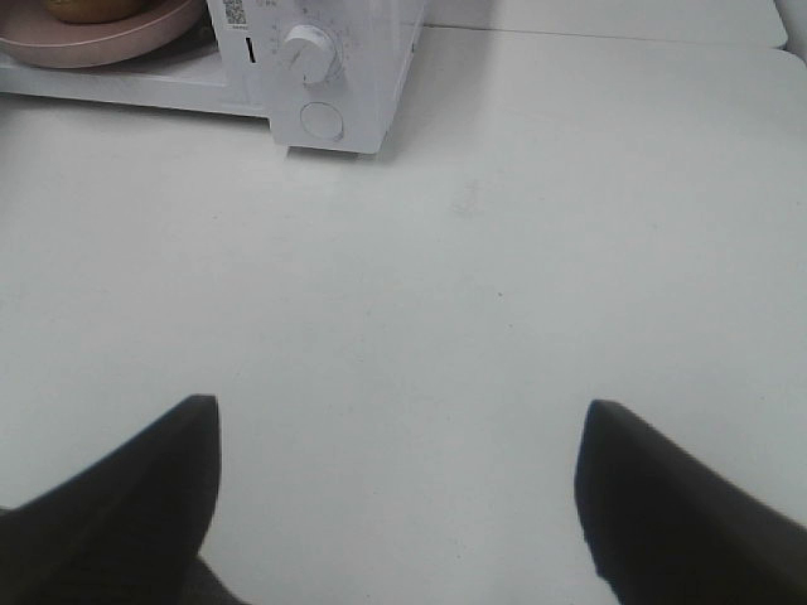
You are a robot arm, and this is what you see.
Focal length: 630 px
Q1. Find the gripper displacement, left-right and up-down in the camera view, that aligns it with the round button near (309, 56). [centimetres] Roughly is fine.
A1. left: 6 / up: 6

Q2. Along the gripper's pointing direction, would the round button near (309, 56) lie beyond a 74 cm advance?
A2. no

